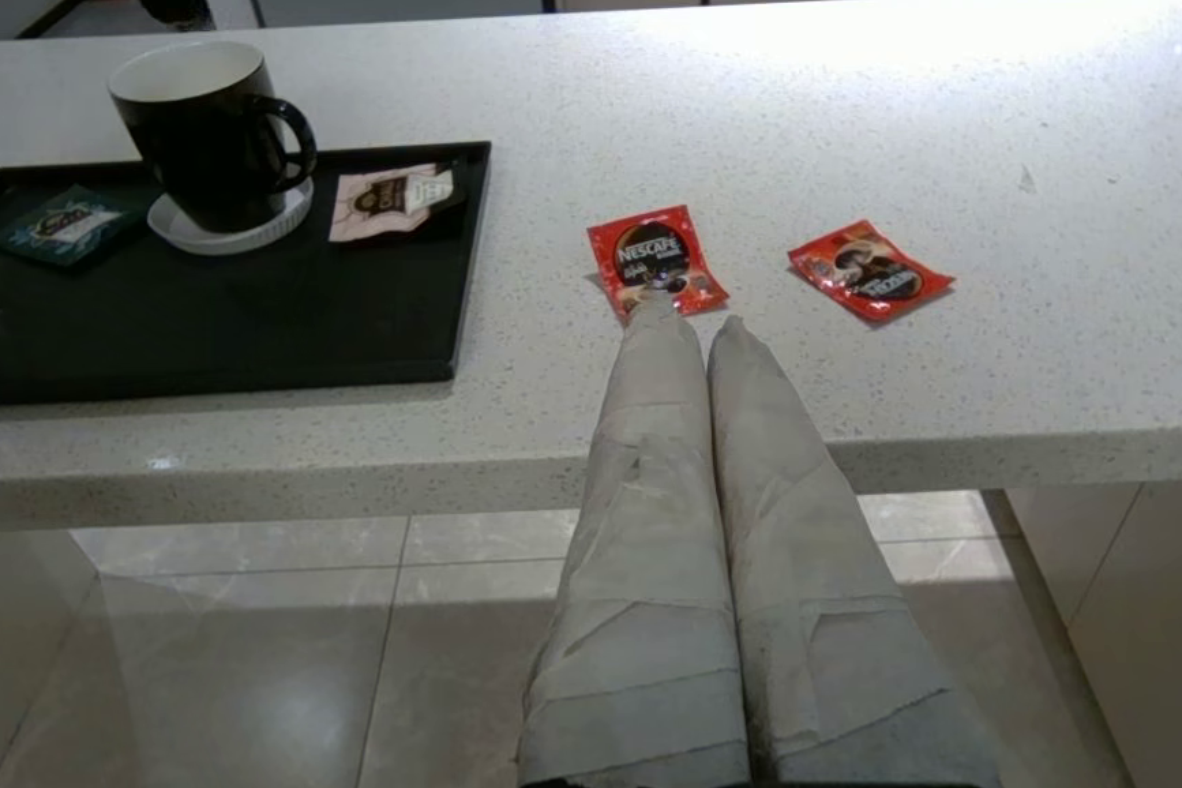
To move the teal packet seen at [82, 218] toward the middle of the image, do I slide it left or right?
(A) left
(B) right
(B)
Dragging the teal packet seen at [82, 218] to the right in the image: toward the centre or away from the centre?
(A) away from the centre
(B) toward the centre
(B)
